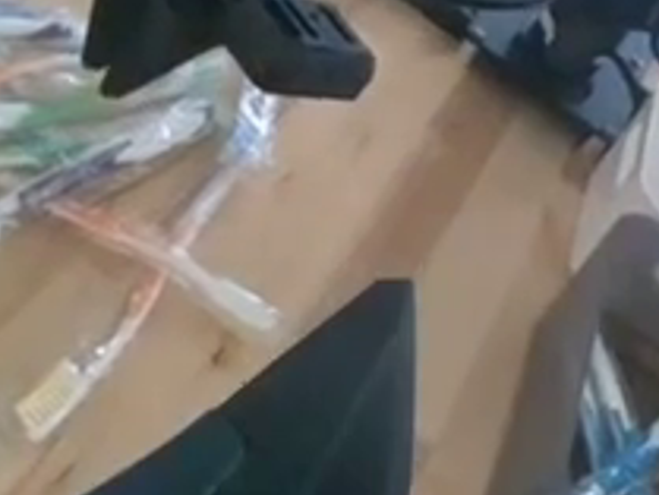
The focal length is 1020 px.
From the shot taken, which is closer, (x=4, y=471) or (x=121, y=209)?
(x=4, y=471)

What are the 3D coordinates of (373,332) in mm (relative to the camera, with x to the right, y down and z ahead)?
(4, 7, 90)

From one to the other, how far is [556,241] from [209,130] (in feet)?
0.703

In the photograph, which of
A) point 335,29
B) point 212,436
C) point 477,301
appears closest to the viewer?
point 212,436

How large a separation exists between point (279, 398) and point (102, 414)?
35.1cm

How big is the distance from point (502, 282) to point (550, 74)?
18.1 centimetres

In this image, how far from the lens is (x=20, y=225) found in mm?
450

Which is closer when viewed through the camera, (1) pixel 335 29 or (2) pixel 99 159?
(1) pixel 335 29

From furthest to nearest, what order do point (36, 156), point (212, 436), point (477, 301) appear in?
point (477, 301) → point (36, 156) → point (212, 436)

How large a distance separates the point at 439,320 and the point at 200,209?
0.131m

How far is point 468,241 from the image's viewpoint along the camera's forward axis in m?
0.565

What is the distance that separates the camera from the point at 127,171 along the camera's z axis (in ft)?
1.613

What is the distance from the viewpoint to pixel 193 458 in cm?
6.9

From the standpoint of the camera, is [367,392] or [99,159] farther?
[99,159]

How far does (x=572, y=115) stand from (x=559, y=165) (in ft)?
0.141

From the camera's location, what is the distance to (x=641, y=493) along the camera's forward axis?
19.15 inches

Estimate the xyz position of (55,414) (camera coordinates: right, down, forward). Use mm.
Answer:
(-100, 60, 407)

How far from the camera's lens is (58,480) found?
394 millimetres

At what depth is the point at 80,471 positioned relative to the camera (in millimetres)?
400

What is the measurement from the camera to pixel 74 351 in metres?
0.427

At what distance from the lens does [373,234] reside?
53.8 cm

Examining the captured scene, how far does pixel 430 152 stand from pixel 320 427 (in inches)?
20.94

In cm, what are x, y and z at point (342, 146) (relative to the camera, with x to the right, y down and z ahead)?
(0.8, -5.6, 56.7)
